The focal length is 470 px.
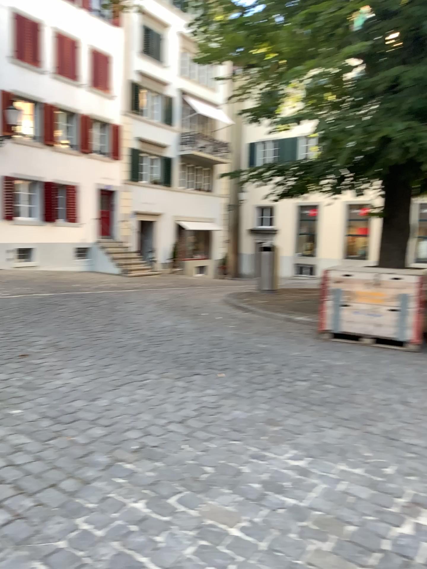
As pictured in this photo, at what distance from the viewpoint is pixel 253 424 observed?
3201 mm

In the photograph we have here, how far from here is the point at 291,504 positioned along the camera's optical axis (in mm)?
2254

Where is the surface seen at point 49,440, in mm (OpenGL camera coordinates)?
(-976, -965, -2818)

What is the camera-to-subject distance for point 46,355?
462 centimetres

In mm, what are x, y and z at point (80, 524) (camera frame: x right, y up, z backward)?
(-564, -1049, -2012)

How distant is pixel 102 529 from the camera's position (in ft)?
6.52

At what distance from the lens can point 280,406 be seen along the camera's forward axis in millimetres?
3576

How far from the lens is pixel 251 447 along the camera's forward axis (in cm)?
285

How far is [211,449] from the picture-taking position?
2793mm

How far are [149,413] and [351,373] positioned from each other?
2.22 metres

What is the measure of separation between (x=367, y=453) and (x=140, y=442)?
137 centimetres

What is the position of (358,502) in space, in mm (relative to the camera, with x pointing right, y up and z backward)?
(712, -1097, -2314)

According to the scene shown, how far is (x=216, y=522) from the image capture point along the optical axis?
209 cm

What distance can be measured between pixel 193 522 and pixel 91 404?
61.4 inches

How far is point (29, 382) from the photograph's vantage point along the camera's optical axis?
3842 millimetres
